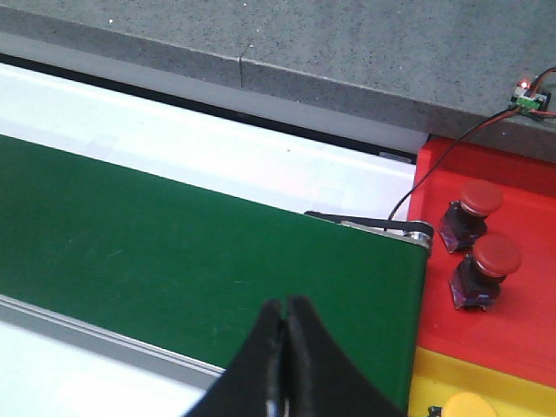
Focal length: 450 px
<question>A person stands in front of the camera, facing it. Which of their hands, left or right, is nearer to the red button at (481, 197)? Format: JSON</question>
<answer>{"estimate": "left"}</answer>
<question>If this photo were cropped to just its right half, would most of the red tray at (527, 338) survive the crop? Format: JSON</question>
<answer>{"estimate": "yes"}</answer>
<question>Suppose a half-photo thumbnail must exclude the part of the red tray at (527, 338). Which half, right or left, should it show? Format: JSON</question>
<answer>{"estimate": "left"}</answer>
